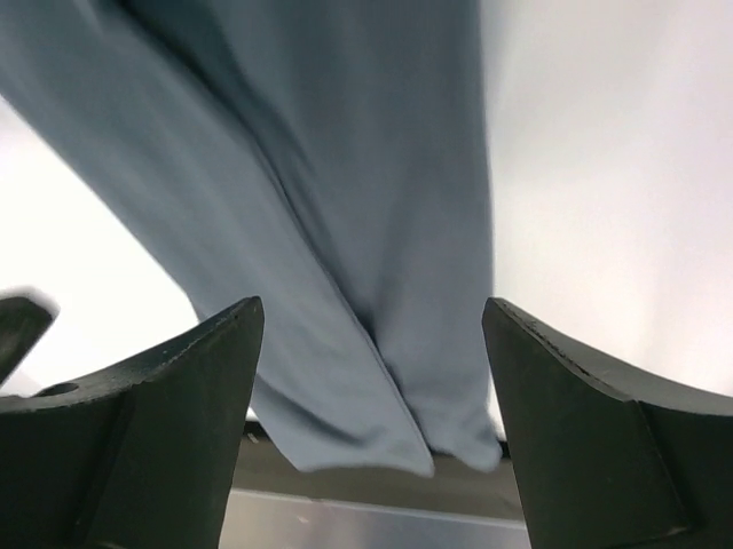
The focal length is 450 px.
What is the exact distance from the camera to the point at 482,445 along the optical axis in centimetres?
33.1

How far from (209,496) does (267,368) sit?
0.19m

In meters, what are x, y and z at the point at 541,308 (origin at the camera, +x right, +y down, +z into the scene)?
(0.097, 0.023, 0.247)

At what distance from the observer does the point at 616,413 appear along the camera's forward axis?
69 mm

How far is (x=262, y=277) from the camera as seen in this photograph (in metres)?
0.24

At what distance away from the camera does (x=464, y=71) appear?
171 millimetres

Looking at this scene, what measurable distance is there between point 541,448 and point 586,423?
0.02m

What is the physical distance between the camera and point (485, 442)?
1.077ft

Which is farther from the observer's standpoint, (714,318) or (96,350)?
(96,350)

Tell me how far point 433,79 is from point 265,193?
9.0 cm

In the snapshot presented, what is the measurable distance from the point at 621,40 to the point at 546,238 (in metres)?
0.09

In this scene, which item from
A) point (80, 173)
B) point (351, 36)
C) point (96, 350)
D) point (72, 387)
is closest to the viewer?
point (72, 387)

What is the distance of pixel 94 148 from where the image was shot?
0.679ft

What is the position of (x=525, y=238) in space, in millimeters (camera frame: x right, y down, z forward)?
(78, -15, 220)

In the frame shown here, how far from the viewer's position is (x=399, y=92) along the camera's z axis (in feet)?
0.58

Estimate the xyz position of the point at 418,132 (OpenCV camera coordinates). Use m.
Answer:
(0.021, -0.057, 0.187)

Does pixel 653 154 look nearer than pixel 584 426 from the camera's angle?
No

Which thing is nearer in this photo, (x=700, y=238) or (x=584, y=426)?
(x=584, y=426)

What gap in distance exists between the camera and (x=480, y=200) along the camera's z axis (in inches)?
8.07

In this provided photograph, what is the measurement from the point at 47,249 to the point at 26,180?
55 mm

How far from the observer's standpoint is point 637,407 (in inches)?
2.56

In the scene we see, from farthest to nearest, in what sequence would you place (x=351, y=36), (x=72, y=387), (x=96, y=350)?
1. (x=96, y=350)
2. (x=351, y=36)
3. (x=72, y=387)

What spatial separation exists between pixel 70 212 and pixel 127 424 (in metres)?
0.24
